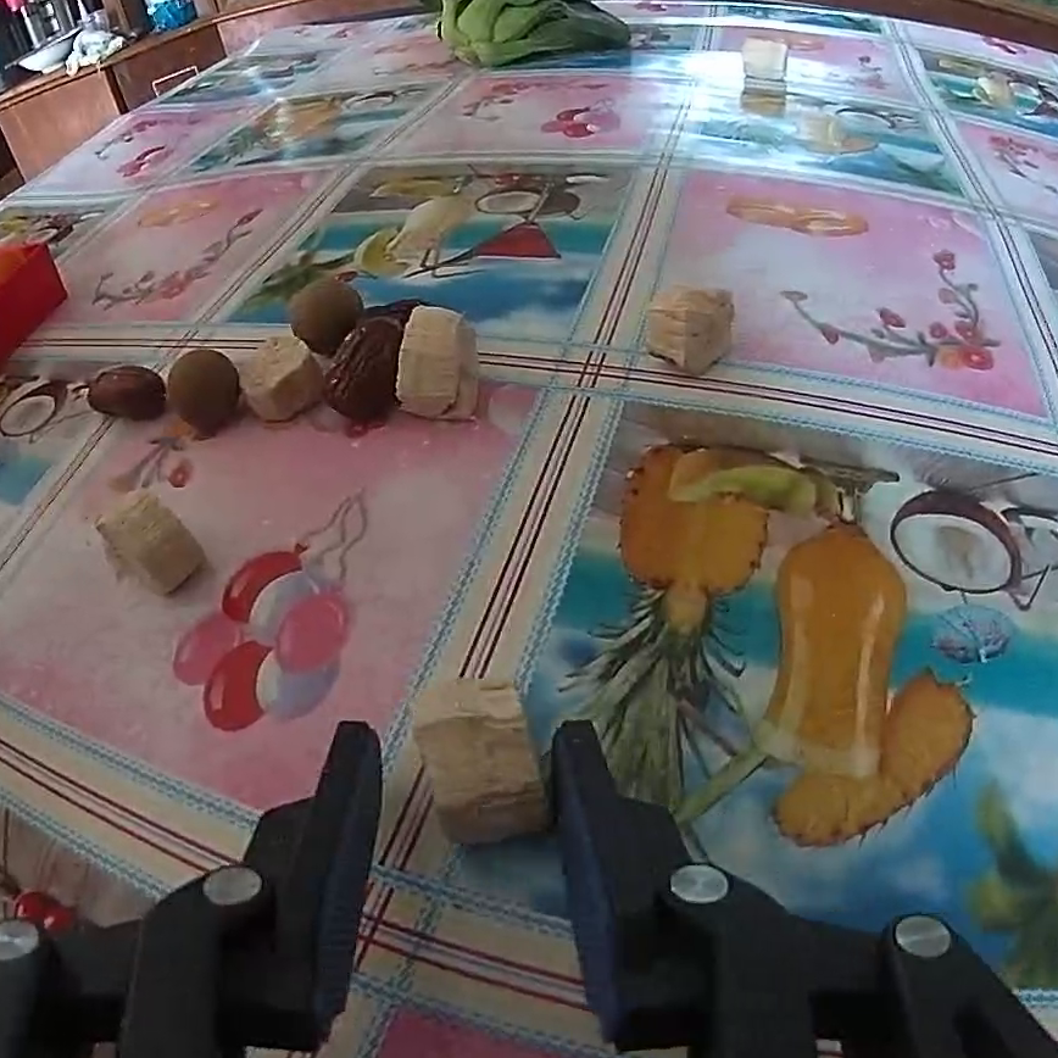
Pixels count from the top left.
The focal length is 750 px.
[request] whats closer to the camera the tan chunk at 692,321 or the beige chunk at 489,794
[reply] The beige chunk
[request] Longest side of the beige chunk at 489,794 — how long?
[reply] 1.0 in
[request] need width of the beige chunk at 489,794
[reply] 0.6 in
